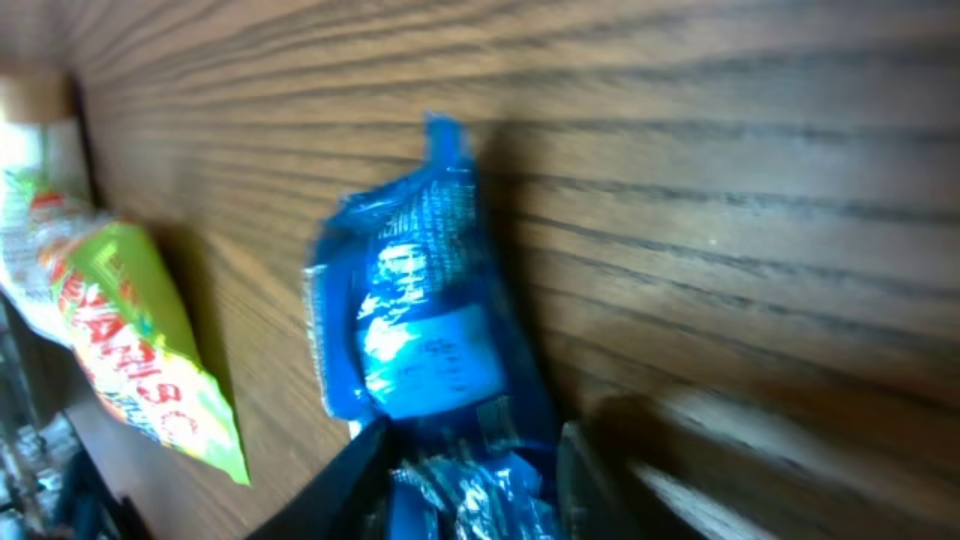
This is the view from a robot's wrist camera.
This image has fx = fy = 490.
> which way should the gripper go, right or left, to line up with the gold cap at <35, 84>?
Left
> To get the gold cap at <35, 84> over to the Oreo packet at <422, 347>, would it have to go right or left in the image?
Right
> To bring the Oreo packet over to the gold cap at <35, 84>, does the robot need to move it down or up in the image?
Up
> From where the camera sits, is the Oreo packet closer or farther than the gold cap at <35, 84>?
Closer
